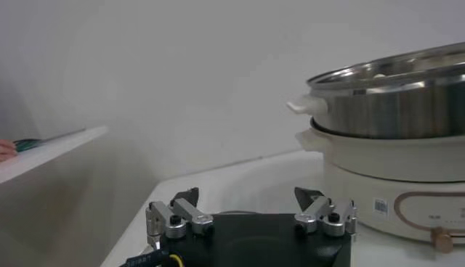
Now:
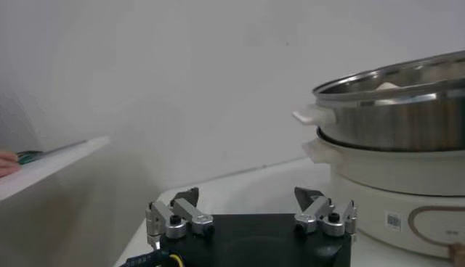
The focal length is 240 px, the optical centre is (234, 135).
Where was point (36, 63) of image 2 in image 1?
[34, 51]
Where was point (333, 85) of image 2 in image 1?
[327, 77]
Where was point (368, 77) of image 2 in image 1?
[362, 70]
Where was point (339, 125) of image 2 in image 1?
[331, 114]
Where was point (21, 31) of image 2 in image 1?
[18, 18]
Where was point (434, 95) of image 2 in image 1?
[423, 83]
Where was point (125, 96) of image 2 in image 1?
[123, 85]
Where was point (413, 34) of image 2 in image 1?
[410, 28]
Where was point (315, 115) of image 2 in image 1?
[308, 104]
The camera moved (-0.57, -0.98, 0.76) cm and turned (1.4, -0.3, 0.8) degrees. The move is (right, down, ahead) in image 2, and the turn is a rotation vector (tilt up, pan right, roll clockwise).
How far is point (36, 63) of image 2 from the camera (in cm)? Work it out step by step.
Same point in image 1: (34, 51)
Lens distortion: small
With the camera's turn undone = (34, 51) rotated by (-1.4, 0.3, -0.8) degrees = (37, 61)
Shift in y = 61 - 63 = -2 px, too small to triangulate
Depth by eye ≈ 63.3 cm
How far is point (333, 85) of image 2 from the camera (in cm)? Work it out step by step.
Same point in image 1: (327, 77)
Lens distortion: small
With the camera's turn undone = (327, 77) rotated by (-1.4, 0.3, -0.8) degrees = (327, 82)
Shift in x = 327 - 333 = -6 px, too small to triangulate
Depth by eye ≈ 44.5 cm
